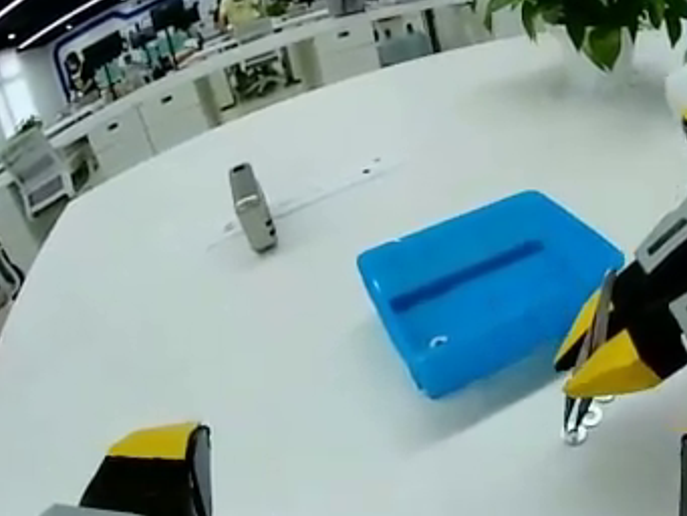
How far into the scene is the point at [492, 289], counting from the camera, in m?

0.327 m

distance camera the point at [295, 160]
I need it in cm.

66.9 cm

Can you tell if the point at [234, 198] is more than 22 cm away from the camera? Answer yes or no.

yes

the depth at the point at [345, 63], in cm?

246.0 cm

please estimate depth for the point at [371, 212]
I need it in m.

0.478 m

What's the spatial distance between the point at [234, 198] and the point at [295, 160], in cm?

23.9 cm

